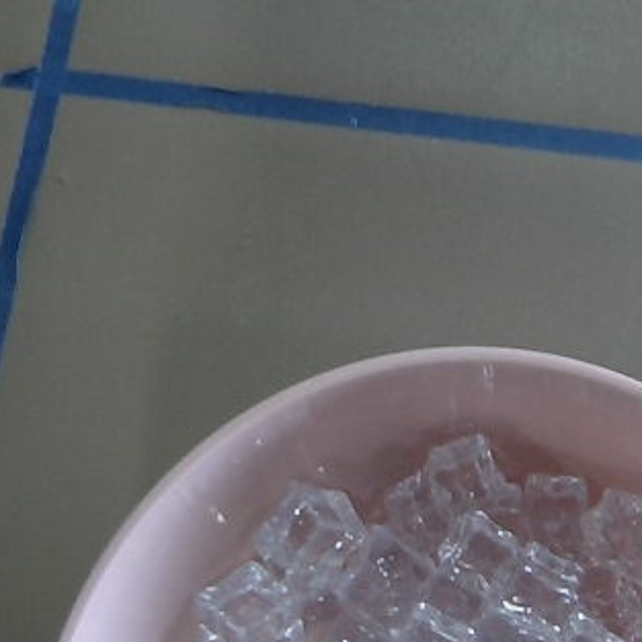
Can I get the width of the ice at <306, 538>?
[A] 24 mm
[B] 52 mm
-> A
